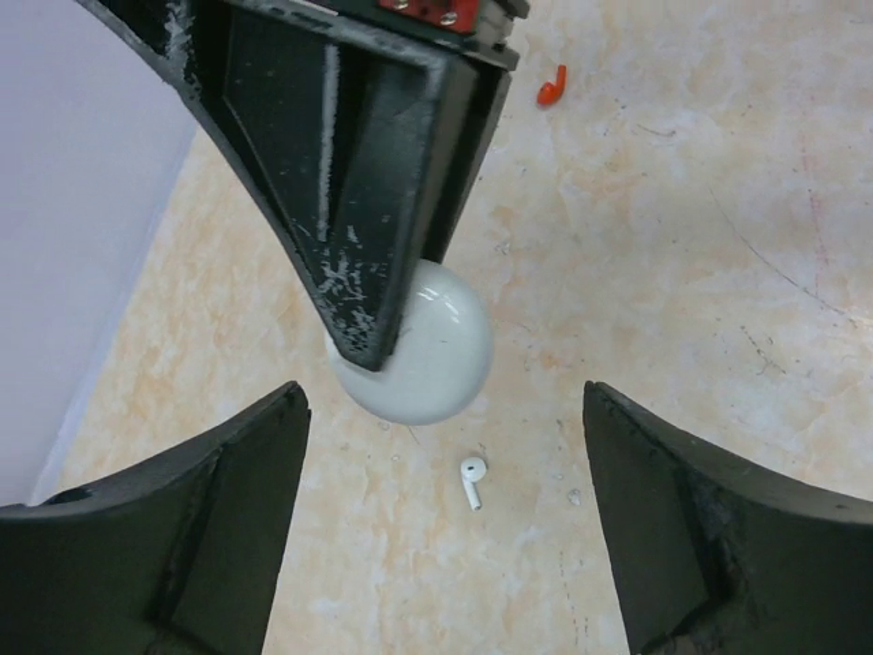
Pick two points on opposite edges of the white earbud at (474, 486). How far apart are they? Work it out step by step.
Physical size ≈ 3.2 cm
Opposite edges: (474, 457), (474, 509)
Size in pixels = 509 − 457 = 52 px
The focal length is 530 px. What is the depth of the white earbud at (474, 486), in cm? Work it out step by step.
Depth = focal length × physical size / size in pixels = 530 × 3.2 / 52 = 32.6 cm
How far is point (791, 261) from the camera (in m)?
0.286
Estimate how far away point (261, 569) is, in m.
0.111
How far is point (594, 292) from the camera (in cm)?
33.6
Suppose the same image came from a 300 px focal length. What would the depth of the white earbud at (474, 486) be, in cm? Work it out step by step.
Depth = focal length × physical size / size in pixels = 300 × 3.2 / 52 = 18.5 cm
